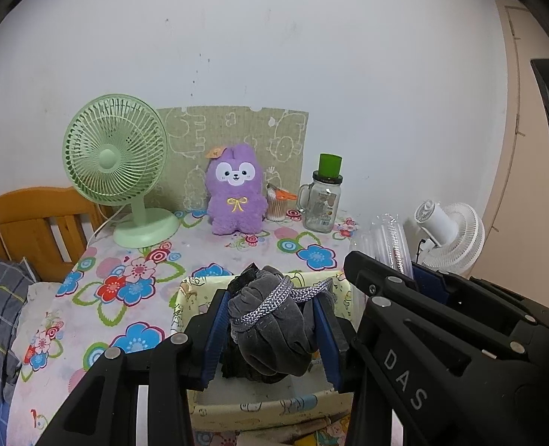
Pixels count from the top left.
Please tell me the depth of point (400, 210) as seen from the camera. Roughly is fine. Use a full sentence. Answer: Along the camera's viewing axis, point (400, 210) is 77 cm out.
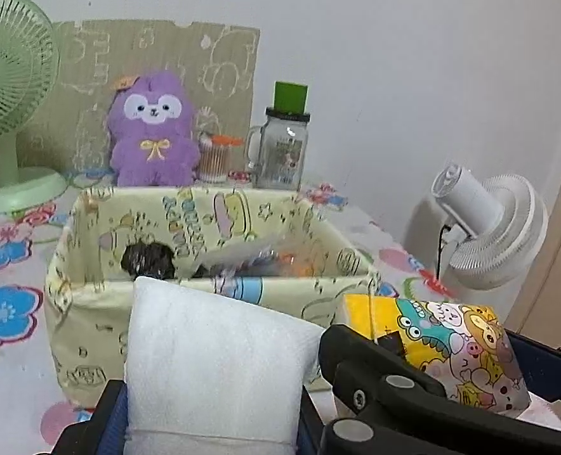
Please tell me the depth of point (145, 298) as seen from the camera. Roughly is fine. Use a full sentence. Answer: Along the camera's viewing axis, point (145, 298) is 12 cm out.
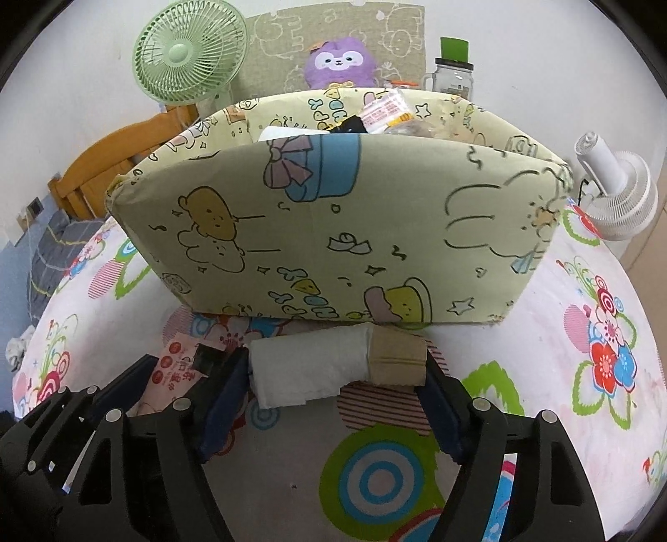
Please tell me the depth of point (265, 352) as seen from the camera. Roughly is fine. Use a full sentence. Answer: Along the camera's viewing axis, point (265, 352) is 11 cm out.
